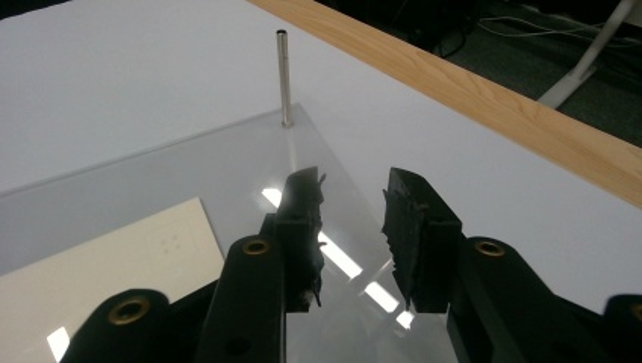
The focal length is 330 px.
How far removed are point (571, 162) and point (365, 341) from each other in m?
0.209

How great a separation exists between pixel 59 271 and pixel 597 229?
0.948 ft

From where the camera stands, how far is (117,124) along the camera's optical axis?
238 millimetres

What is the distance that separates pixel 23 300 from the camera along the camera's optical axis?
0.157 m

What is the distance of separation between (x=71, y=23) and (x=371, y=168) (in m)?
0.350

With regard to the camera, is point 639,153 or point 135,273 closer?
point 135,273

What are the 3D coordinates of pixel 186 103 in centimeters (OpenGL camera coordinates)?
(-10.3, 6.0, -25.3)

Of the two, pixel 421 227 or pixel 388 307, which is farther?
pixel 388 307

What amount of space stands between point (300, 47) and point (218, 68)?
7.8 centimetres

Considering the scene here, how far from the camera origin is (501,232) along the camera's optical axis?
182mm

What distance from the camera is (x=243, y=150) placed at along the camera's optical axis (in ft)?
0.723

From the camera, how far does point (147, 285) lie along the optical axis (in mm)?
160

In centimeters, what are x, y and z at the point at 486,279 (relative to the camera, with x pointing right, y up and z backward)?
(3.1, -1.8, -6.1)

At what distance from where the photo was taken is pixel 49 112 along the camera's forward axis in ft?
0.807

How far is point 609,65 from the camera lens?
138.4 cm

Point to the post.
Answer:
(282, 74)

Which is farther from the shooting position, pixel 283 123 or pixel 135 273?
pixel 283 123

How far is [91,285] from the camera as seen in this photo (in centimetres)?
16.1
